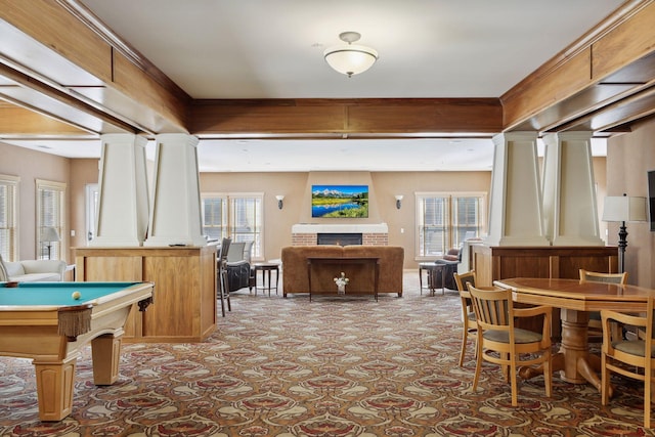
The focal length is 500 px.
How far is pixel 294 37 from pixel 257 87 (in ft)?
5.16

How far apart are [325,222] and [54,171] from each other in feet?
22.0

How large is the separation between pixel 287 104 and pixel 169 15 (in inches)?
102

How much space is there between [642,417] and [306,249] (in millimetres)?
6141

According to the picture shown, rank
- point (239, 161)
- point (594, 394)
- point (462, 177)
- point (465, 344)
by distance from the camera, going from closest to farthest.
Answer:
point (594, 394)
point (465, 344)
point (239, 161)
point (462, 177)

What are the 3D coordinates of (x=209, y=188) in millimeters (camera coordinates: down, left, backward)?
(-849, 3380, -14219)

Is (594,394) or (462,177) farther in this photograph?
(462,177)

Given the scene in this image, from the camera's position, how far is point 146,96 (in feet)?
15.5

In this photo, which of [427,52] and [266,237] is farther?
[266,237]

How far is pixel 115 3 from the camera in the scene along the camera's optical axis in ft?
11.3

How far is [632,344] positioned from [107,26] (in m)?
4.59

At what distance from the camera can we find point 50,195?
11.1 m

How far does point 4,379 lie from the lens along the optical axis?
450 cm

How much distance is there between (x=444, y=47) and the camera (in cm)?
434

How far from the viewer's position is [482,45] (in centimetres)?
429

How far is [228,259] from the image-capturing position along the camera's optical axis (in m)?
10.8

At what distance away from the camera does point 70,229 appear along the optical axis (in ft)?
38.6

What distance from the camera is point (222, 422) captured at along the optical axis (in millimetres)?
3469

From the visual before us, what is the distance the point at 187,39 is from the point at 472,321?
3523mm

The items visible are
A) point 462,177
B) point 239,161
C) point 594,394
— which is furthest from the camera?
point 462,177

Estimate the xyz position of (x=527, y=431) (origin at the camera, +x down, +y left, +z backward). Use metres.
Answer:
(1.41, -1.33, -3.29)

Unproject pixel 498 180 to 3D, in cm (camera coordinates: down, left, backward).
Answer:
(-47, -215, -623)

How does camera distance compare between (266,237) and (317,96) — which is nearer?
(317,96)
